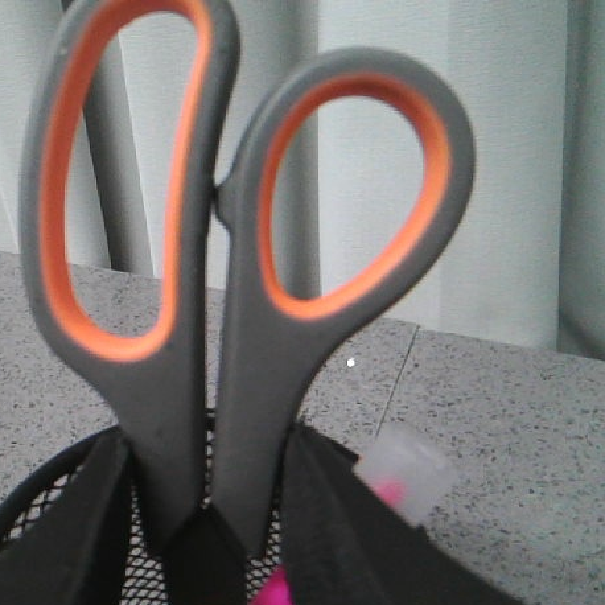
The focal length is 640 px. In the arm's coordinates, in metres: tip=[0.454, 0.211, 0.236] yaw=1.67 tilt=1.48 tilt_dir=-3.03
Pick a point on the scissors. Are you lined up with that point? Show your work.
Scissors: pixel (279, 336)
Spot straight below the gripper: (213, 479)
Gap right in the picture ≈ 0.013 m
Gap up in the picture ≈ -0.005 m (as if seen from straight overhead; perspective puts the point's pixel above the landing spot)
Picture right, in the arm's axes = (cos(yaw), sin(yaw)) = (cos(1.67), sin(1.67)) = (-0.099, 0.995)
Picture up, in the arm's axes = (-sin(yaw), cos(yaw)) = (-0.995, -0.099)
Move = gap right × picture right + gap up × picture up = 0.013 × (-0.099, 0.995) + (-0.005) × (-0.995, -0.099) = (0.004, 0.013) m
New position = tip + move = (0.454, 0.211) + (0.004, 0.013) = (0.458, 0.224) m
Distance to move = √(0.004² + 0.013²) = 0.014 m
Lined up (within 0.02 m)? 0.014 < 0.02, so yes
